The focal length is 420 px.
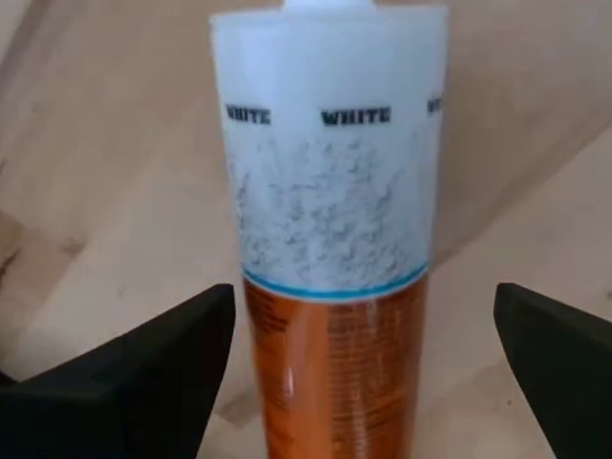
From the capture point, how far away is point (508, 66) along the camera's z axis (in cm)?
11.4

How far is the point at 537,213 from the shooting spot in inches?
5.22

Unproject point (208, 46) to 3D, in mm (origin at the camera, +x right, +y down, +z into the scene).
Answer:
(-27, -51, 117)

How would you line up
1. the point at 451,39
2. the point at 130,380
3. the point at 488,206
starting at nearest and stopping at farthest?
the point at 130,380, the point at 451,39, the point at 488,206

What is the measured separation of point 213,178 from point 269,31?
74 mm

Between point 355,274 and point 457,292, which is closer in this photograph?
point 355,274

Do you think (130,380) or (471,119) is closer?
(130,380)

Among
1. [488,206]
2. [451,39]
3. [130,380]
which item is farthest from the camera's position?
[488,206]

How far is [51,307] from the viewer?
16.0 centimetres

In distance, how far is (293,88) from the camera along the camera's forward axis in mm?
68

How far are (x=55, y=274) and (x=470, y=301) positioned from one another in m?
0.149

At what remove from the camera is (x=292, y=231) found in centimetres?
7.9

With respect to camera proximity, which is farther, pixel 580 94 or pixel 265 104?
pixel 580 94

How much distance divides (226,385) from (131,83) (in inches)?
4.66

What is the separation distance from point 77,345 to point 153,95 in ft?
0.344

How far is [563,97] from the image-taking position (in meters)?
0.117

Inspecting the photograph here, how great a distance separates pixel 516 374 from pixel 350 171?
0.210 ft

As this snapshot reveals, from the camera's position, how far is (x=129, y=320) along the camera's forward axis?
0.161m

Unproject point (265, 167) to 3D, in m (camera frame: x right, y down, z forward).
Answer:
(-0.007, -0.011, 0.076)

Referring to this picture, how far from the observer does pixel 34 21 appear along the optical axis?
0.118m

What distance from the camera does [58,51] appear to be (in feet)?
0.395

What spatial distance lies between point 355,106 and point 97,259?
0.388 feet

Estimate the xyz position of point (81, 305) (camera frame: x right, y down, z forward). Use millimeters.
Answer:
(-83, 28, 159)
